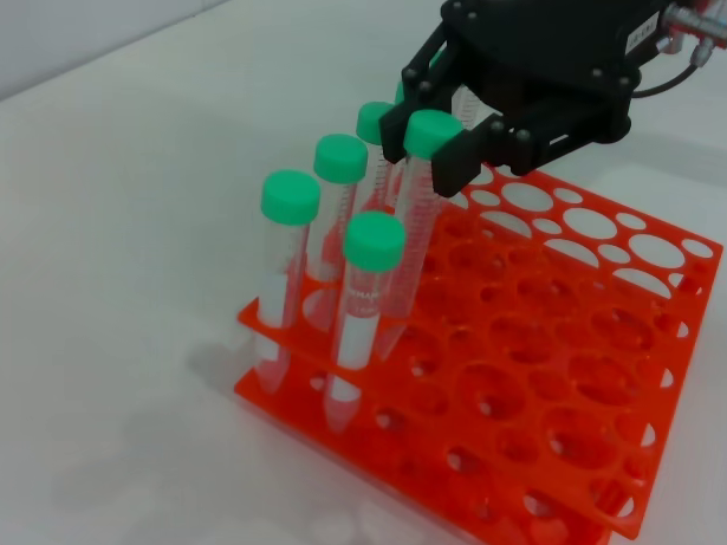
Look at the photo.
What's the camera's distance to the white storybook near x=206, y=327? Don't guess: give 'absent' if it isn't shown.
absent
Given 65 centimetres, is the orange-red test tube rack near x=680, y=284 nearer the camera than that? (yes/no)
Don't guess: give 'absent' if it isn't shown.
Yes.
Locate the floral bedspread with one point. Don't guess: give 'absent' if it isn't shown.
absent
